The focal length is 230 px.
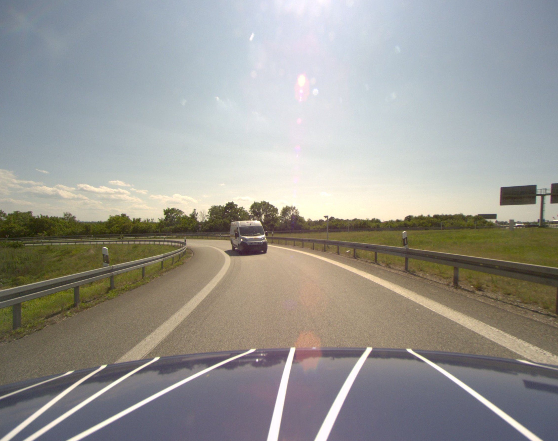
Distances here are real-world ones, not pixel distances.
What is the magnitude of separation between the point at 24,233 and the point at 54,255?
151 ft

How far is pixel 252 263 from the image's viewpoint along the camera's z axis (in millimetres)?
12229

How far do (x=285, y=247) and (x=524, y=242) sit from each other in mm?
17013

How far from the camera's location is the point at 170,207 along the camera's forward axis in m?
79.8

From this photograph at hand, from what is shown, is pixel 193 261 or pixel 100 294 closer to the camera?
pixel 100 294

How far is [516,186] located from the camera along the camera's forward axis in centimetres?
4862

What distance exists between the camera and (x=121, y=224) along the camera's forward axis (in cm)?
8231

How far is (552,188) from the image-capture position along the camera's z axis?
44955mm

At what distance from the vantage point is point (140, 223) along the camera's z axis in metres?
79.4

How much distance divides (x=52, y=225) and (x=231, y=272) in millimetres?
99564

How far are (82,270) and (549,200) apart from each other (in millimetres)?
86250

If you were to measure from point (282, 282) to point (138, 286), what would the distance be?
4993mm

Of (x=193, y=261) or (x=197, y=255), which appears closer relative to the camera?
(x=193, y=261)

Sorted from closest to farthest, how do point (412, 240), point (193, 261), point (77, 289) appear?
point (77, 289) < point (193, 261) < point (412, 240)

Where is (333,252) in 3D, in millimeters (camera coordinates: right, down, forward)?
(3674, 2124, 14790)

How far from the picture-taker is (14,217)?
261 ft

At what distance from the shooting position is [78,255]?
3972cm

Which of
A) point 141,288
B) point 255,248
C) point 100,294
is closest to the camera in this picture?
point 100,294

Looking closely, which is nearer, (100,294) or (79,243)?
(100,294)

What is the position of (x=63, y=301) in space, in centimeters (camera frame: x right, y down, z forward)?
(-607, 231, 669)

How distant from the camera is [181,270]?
11290mm

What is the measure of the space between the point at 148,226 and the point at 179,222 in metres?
9.09

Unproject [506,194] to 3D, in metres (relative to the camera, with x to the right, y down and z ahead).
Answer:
(52.95, -6.17, 49.68)
